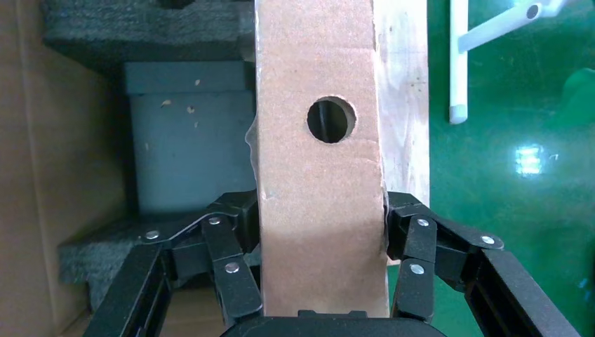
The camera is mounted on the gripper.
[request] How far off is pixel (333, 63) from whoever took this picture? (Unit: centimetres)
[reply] approx. 12.9 centimetres
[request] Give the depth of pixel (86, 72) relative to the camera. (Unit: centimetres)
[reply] approx. 40.2 centimetres
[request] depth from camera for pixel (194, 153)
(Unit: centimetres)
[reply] approx. 44.1 centimetres
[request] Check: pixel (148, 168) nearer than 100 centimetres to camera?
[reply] yes
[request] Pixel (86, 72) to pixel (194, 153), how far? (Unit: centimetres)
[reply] approx. 17.2 centimetres
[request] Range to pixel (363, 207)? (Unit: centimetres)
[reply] approx. 12.9 centimetres
